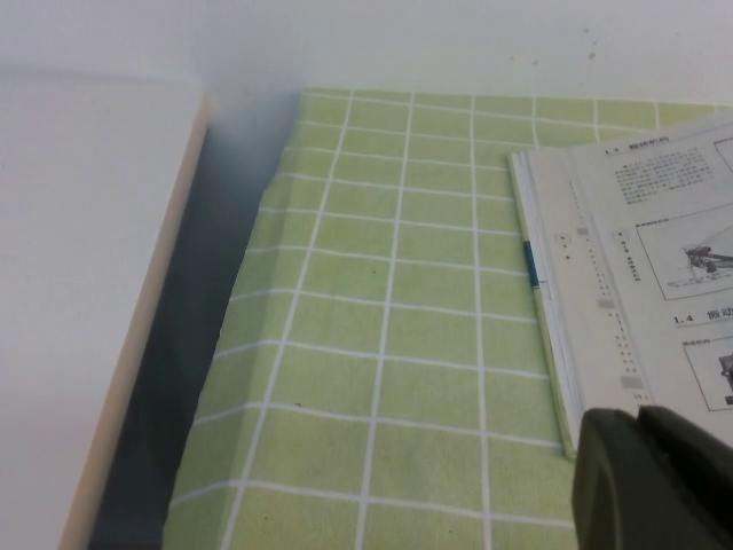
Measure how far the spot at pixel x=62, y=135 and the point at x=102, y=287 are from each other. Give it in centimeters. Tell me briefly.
They're about 18.9 cm apart.
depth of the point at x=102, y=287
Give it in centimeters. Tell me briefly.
The point at x=102, y=287 sits about 40.4 cm away.
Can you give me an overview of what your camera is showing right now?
A green surface with a grid of white lines fills the middle of the view, with an open book or printed pages lying on its right side. On the left is a pale panel with a tan edge, separated from the green surface by a dark gap. A dark gripper part pokes in at the lower right, and a pale wall runs along the top.
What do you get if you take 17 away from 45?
Taking 17 away from 45 leaves 28.
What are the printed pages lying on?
The green gridded surface
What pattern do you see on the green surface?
A grid of white lines
